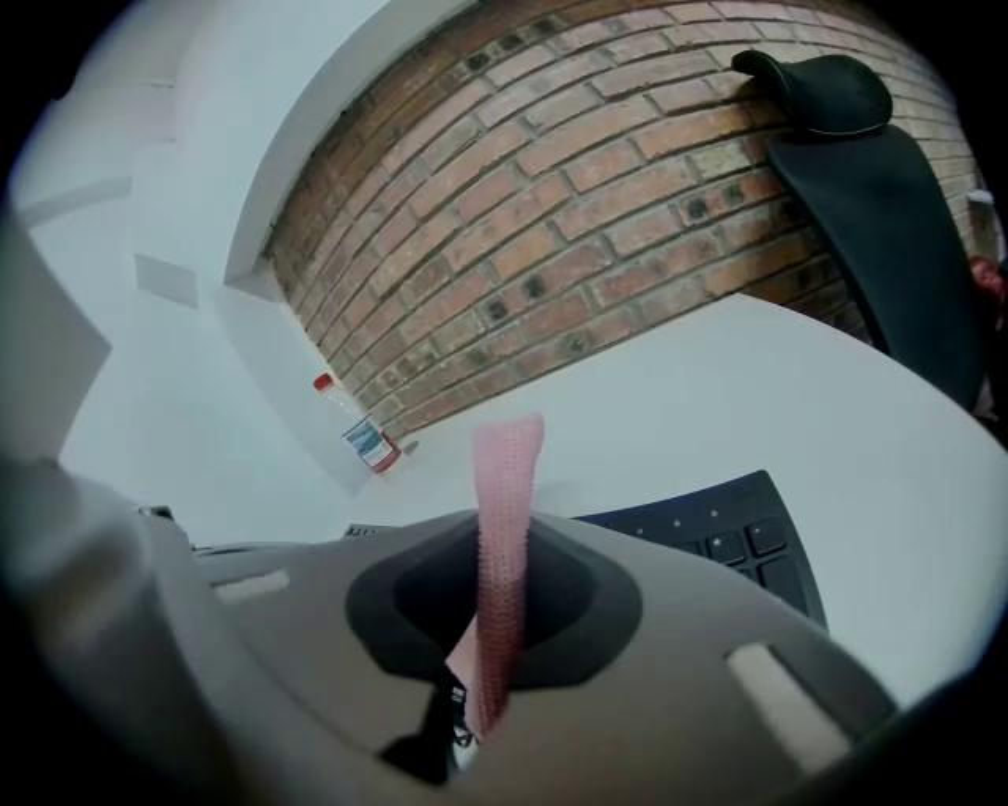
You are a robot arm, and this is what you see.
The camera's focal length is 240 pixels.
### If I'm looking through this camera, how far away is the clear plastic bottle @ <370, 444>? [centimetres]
36.6 centimeters from the camera.

